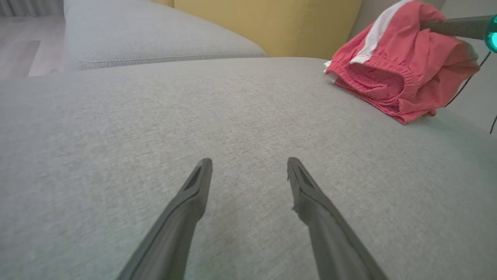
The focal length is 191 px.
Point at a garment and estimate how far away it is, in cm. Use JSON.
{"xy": [399, 73], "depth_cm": 23.0}
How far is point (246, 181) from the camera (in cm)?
12.2
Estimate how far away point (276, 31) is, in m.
0.638
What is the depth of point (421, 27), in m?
0.247
